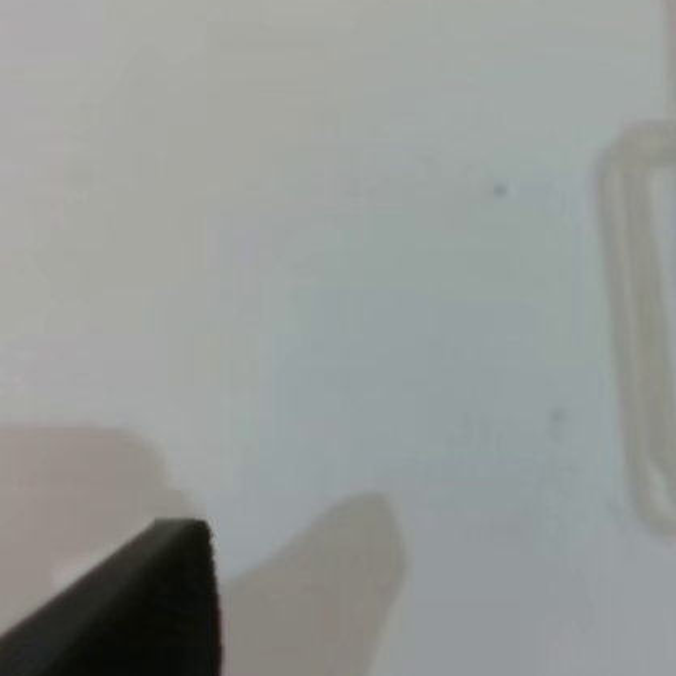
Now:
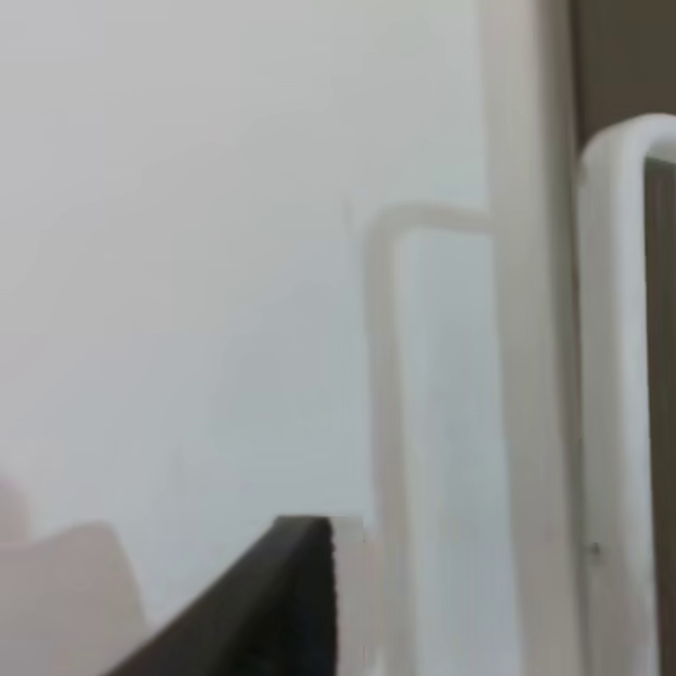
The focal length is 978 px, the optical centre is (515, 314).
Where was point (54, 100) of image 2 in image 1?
out of view
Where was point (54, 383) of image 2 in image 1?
out of view
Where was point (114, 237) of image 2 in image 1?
out of view
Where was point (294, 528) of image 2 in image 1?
on the gripper
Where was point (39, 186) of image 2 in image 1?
out of view
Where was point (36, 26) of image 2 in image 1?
out of view
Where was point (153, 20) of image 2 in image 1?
out of view
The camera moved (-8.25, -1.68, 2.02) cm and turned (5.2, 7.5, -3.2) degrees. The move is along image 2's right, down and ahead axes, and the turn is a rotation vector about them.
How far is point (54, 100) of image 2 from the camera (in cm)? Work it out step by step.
Same point in image 1: out of view, so can't triangulate
Estimated depth ≈ 16.3 cm
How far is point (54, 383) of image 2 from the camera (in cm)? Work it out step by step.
Same point in image 1: out of view, so can't triangulate
Estimated depth ≈ 15.6 cm
